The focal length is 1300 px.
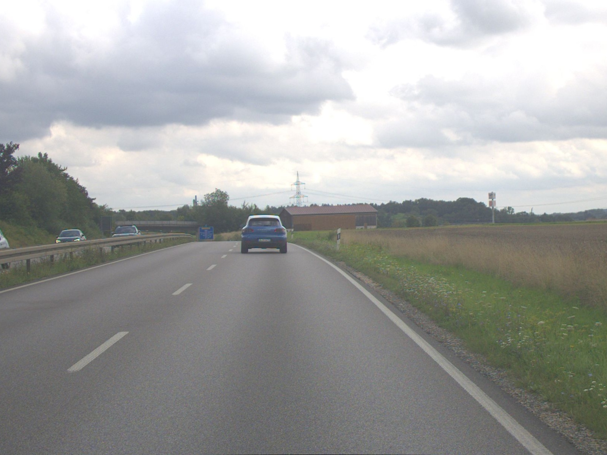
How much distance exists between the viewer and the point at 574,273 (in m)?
24.1

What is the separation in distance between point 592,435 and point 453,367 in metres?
3.81

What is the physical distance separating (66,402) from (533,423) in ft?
12.3

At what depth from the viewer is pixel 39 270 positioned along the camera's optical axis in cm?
3275

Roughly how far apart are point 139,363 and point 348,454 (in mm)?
5298

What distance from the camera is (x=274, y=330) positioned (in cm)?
1679

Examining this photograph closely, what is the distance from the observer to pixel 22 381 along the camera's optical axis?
11869 mm

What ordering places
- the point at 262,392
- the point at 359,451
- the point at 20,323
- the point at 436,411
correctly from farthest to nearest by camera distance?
the point at 20,323 → the point at 262,392 → the point at 436,411 → the point at 359,451

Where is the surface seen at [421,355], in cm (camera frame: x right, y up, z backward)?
(126, -136, -1390)

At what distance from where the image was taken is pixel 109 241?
4800cm

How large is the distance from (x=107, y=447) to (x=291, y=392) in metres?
2.94

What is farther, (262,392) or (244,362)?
(244,362)

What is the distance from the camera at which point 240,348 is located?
14624 mm

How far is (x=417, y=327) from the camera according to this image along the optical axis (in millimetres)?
17183

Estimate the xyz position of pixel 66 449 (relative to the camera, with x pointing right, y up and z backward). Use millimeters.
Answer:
(-1526, -1421, -8392)

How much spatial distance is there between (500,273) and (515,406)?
2305 centimetres

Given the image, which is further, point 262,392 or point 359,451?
point 262,392

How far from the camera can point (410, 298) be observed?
23.4 metres

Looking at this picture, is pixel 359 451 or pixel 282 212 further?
pixel 282 212

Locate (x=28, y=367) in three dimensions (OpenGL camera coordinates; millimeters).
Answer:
(-2719, -1381, -12887)

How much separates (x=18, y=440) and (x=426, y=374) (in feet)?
15.5

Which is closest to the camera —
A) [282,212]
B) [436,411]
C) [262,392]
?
[436,411]

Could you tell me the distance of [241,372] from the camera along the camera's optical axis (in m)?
12.4
